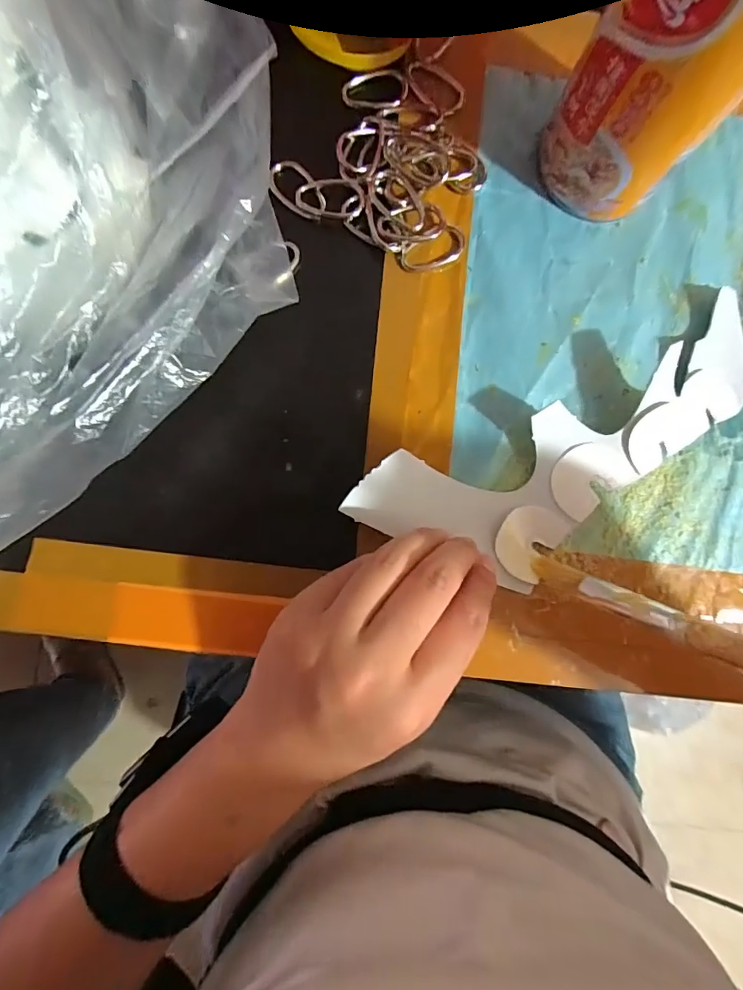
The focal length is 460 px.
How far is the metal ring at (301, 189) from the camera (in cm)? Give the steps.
Edge pixels: (271, 168), (323, 216)
True span ~ 3.5 cm
Apparent span = sqrt((323 - 271)**2 + (216 - 168)**2) = 71 px
Depth = focal length * true span / apparent span = 460 * 3.5 / 71 = 22.7 cm
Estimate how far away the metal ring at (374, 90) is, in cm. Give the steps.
Edge pixels: (341, 97), (407, 86)
True span ~ 3.5 cm
Apparent span = sqrt((407 - 341)**2 + (97 - 86)**2) = 67 px
Depth = focal length * true span / apparent span = 460 * 3.5 / 67 = 24.0 cm
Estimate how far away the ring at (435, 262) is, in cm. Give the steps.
Edge pixels: (402, 269), (464, 236)
True span ~ 3.6 cm
Apparent span = sqrt((464 - 402)**2 + (269 - 236)**2) = 70 px
Depth = focal length * true span / apparent span = 460 * 3.6 / 70 = 23.7 cm
